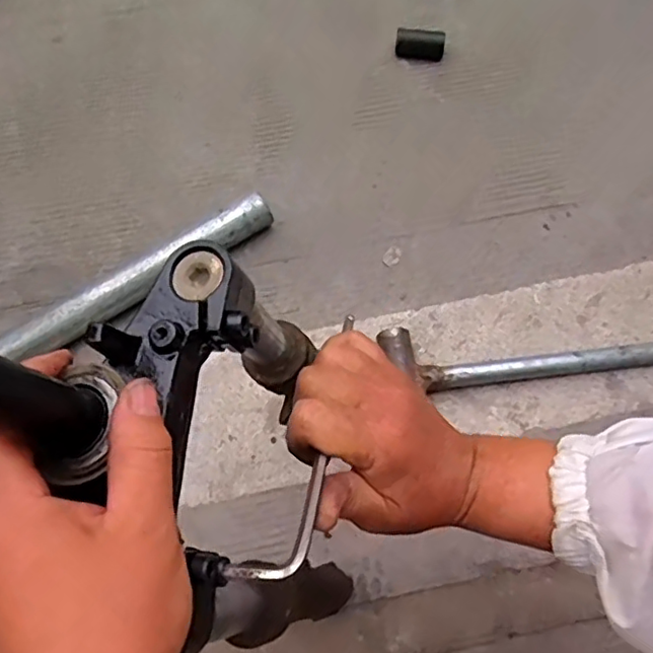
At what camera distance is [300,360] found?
400 mm

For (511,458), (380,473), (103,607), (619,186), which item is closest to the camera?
(103,607)

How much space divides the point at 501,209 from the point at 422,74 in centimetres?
20.6

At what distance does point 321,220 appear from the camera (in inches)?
27.52

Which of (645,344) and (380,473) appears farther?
(645,344)

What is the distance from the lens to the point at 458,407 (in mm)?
627

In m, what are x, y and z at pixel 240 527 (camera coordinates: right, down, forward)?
(-0.079, 0.187, 0.589)

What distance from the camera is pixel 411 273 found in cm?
67.7

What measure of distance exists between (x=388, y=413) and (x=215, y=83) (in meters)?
0.580

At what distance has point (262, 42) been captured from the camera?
2.526 ft

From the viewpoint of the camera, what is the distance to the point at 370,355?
0.363 metres

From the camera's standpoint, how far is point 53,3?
815 millimetres

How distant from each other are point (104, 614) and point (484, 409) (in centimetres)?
47.9

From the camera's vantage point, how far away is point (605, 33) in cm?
79.4

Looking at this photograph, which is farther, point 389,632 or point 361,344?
point 389,632

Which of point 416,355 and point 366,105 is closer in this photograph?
point 416,355

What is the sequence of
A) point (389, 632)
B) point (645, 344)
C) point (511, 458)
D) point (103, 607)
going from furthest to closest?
point (645, 344) > point (389, 632) > point (511, 458) > point (103, 607)

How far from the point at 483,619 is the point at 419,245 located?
37.3cm

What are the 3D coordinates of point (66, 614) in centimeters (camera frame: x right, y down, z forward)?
(-8.3, 9.2, 20.4)

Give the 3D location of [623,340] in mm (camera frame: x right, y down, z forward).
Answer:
(305, 14, 636)

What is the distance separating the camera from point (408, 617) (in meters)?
0.569

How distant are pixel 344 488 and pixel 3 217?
0.588 meters

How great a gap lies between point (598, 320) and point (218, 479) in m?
0.420
